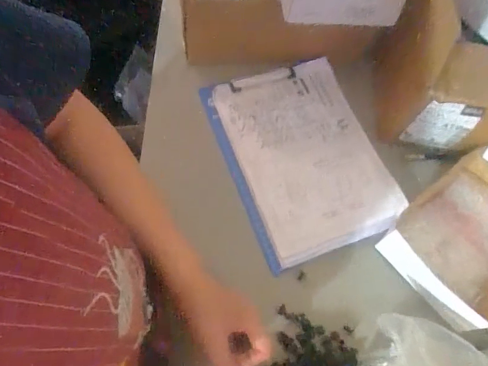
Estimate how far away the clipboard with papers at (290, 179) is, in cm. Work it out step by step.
Edge pixels: (267, 72), (339, 248)
True size ≈ 28.7 cm
Apparent size = √((339 − 267)² + (248 − 72)²) = 190 px
Focal length ≈ 370 px
Depth = focal length × true size ÷ apparent size = 370 × 28.7 ÷ 190 = 55.9 cm
